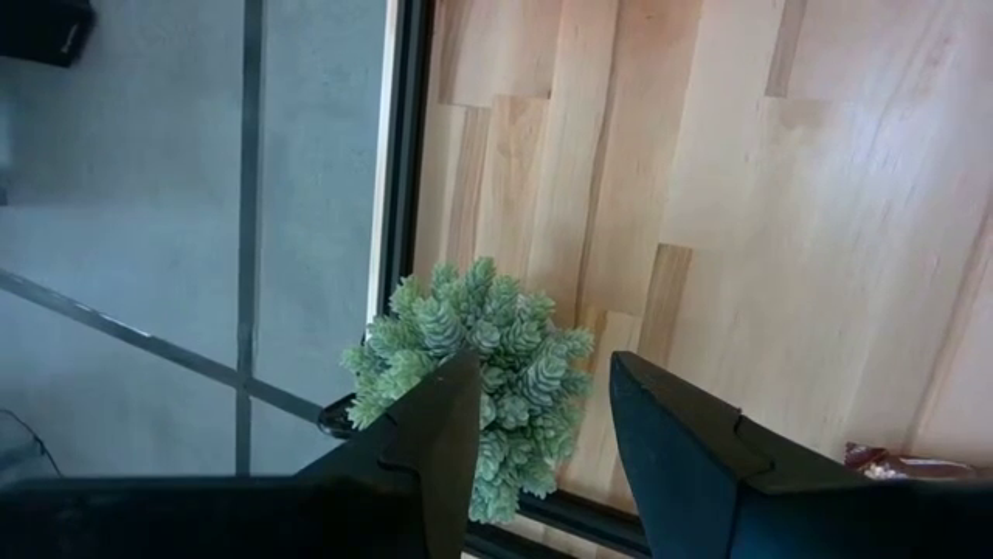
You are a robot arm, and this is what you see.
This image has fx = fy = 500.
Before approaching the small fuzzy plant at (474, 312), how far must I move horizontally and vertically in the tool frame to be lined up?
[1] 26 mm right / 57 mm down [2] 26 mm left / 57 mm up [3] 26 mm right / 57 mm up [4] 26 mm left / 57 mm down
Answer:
4
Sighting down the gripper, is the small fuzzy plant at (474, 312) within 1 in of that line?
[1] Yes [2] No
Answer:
2
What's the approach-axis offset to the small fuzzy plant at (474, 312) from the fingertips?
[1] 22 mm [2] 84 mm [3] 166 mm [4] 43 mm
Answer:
3
